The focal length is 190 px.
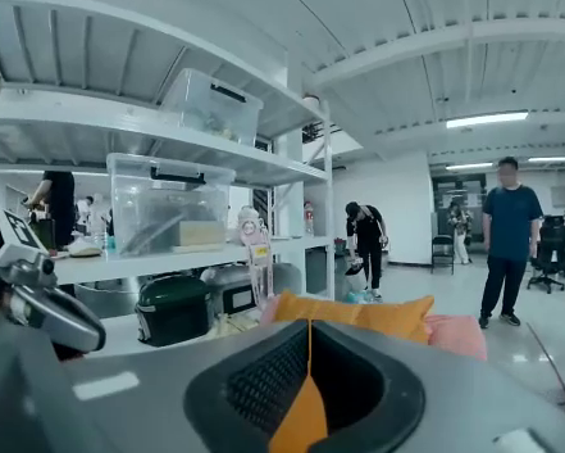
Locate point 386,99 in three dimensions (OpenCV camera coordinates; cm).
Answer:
(144.6, -185.5, 223.8)

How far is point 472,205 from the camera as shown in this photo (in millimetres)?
3389

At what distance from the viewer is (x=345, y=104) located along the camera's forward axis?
2.494 metres

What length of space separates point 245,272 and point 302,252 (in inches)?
29.81

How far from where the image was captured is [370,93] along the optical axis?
7.109 feet

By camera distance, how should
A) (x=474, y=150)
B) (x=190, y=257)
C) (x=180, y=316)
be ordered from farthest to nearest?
(x=474, y=150) → (x=180, y=316) → (x=190, y=257)

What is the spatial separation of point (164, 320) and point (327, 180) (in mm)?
1161

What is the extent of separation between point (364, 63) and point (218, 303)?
7.835 feet

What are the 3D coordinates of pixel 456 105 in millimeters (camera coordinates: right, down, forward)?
(2578, -1865, 1930)

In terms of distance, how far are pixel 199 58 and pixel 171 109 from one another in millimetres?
260

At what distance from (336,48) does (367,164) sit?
11.312 ft

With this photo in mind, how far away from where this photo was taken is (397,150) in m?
3.886

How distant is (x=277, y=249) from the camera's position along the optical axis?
3.000ft

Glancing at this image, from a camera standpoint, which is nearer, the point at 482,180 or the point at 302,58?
the point at 302,58

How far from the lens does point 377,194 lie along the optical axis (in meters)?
4.379

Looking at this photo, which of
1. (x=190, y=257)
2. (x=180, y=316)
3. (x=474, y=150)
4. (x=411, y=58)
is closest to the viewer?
(x=190, y=257)

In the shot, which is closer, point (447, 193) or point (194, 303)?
point (194, 303)

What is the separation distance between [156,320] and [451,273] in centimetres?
441.9

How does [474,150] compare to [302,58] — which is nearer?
[302,58]

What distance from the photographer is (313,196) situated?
5.596 m

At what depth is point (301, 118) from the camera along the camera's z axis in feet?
4.101

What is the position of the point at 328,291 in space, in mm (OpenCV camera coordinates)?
(308, 450, 1259)

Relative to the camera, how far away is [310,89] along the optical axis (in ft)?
6.629
